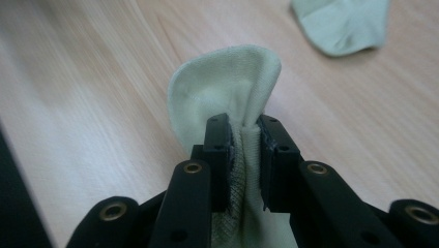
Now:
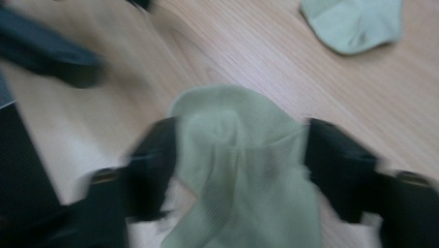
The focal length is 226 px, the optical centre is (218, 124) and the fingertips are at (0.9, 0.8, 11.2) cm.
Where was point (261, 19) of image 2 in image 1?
[252, 13]
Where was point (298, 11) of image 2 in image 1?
[289, 9]
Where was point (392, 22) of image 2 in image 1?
[378, 28]
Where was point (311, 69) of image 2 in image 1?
[297, 68]
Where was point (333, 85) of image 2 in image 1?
[318, 85]
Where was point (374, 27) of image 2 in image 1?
[360, 31]
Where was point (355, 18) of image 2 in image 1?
[343, 20]
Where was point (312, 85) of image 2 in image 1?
[297, 84]
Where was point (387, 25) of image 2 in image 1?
[373, 30]
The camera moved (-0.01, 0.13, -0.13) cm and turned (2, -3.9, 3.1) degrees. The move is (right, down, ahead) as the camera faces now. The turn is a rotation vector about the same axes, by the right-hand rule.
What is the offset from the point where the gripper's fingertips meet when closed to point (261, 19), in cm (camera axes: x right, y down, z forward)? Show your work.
Same point in image 1: (252, 13)
Lens distortion: small
With the camera's turn undone = (252, 13) rotated by (-2, 3.9, -3.1) degrees = (261, 19)
Parallax in x = 261 - 261 = 0 px, too small to triangulate
Estimated depth ≈ 19.0 cm
Right of the camera ≈ 3.6 cm
Down from the camera ≈ -9.0 cm
From the fingertips = (right, down, depth) - fingertips = (3.6, -9.0, 19.0) - (0.9, 0.8, 11.2) = (2.7, -9.8, 7.8) cm
Between the fingers? no
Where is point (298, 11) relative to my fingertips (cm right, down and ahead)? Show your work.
Same point in image 1: (289, 9)
Lens distortion: small
With the camera's turn undone = (289, 9) rotated by (-2, 3.9, -3.1) degrees = (299, 12)
Parallax in x = 299 - 298 = 1 px, too small to triangulate
Estimated depth ≈ 19.3 cm
Right of the camera ≈ 6.9 cm
Down from the camera ≈ -9.8 cm
From the fingertips = (right, down, depth) - fingertips = (6.9, -9.8, 19.3) - (0.9, 0.8, 11.2) = (6.0, -10.6, 8.1) cm
Between the fingers? no
